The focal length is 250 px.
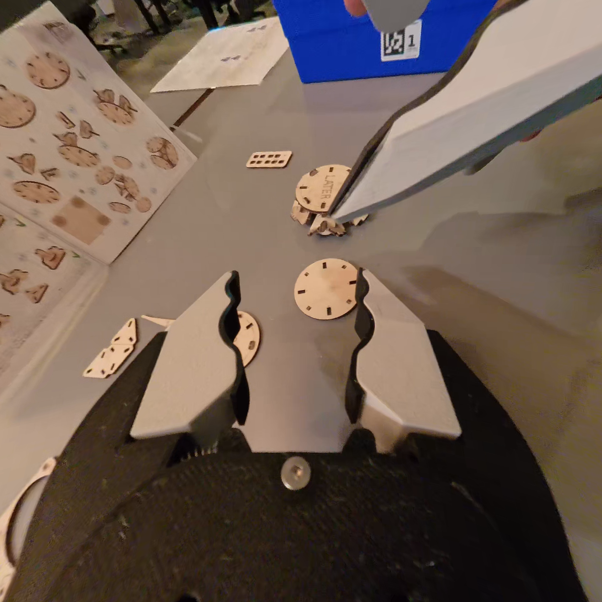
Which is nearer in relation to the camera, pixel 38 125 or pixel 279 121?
pixel 38 125

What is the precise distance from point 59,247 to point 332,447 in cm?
32.4

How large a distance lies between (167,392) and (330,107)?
0.362 meters

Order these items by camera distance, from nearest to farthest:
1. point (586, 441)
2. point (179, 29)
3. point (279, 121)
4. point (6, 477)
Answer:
point (586, 441) < point (6, 477) < point (279, 121) < point (179, 29)

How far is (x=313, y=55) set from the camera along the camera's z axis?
310 mm

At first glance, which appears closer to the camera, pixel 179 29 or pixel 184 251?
pixel 184 251

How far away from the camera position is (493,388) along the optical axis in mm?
143

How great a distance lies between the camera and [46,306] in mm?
257

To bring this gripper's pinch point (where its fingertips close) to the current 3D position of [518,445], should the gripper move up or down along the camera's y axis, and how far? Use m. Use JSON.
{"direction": "down", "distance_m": 0.048}

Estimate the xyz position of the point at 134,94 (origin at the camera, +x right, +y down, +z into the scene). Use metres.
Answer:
(-0.192, -0.237, 0.290)

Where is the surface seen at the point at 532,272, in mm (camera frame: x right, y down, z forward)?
(150, -18, 163)

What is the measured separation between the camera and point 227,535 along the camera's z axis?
0.139 feet

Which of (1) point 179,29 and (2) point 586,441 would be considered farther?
(1) point 179,29

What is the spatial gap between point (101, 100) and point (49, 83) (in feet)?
0.131

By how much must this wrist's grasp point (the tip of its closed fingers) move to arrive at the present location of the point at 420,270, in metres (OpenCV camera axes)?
(0.088, -0.008, 0.033)

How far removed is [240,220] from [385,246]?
0.498ft

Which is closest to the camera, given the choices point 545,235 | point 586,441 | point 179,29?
point 586,441

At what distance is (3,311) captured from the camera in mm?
236

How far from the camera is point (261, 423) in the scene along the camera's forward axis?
171mm

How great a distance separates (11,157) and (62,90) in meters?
0.084

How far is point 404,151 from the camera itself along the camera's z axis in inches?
2.45

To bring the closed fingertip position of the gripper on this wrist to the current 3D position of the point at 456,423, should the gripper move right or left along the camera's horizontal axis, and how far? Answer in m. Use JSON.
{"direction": "right", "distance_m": 0.039}

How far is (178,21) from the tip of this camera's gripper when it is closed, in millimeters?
5099

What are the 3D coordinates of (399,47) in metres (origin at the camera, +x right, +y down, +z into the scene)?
(0.105, -0.271, 0.270)

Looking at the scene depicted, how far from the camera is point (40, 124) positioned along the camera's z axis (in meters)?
0.243

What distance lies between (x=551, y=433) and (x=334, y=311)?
0.132m

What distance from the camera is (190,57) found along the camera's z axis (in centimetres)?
52.5
